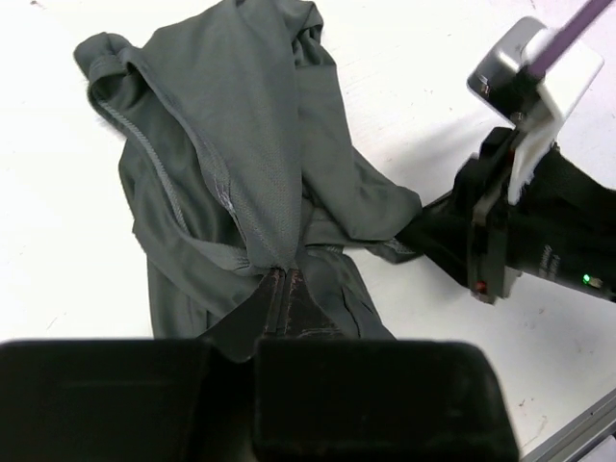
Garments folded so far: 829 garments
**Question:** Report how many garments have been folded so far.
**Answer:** 829 garments

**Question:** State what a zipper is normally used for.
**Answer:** A zipper is used to fasten and unfasten the edges of an opening, such as on clothing or a bag.

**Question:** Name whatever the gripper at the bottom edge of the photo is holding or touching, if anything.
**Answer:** Dark grey-green fabric

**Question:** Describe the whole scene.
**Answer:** A crumpled dark garment with a zipper lies on a white tabletop with some small marks on it. A black and white robot arm reaches in from the right, and dark gripper parts fill the bottom edge of the photo.

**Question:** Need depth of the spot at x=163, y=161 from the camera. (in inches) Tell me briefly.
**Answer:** Roughly 10.8 inches.

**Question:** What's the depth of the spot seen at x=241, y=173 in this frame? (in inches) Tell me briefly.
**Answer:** Roughly 9.4 inches.

